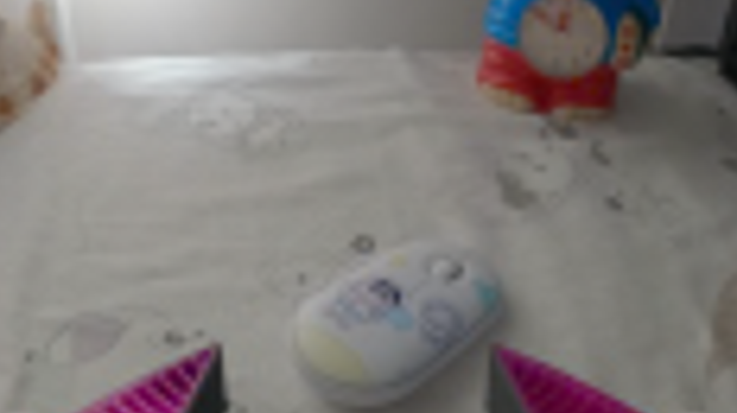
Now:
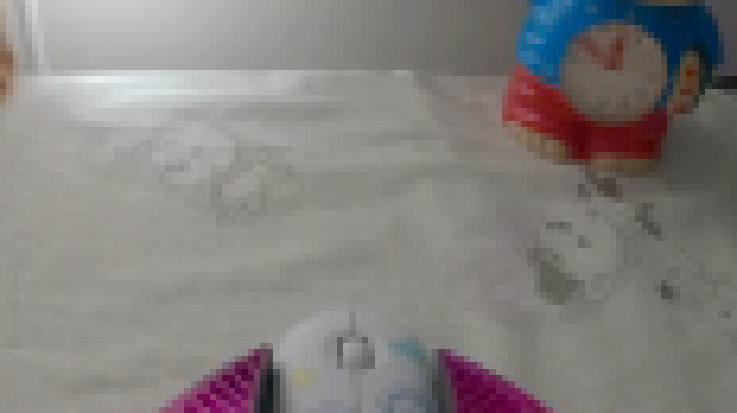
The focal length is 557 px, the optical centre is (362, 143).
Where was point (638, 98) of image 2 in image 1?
[586, 56]
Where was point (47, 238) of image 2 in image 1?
[105, 177]
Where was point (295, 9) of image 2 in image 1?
[299, 9]
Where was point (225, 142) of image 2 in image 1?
[247, 105]
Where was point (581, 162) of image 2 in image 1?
[543, 112]
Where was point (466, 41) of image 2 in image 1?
[454, 32]
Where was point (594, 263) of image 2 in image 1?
[548, 182]
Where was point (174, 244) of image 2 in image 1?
[211, 176]
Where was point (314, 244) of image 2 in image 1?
[322, 172]
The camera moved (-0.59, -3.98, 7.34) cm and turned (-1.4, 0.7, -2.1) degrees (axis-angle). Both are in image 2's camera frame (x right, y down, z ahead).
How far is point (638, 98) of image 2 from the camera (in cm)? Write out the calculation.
In image 1: (586, 56)
Lens distortion: too large to triangulate
Estimated depth ≈ 30.2 cm
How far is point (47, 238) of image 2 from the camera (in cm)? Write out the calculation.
In image 1: (105, 177)
Lens distortion: too large to triangulate
Estimated depth ≈ 24.3 cm
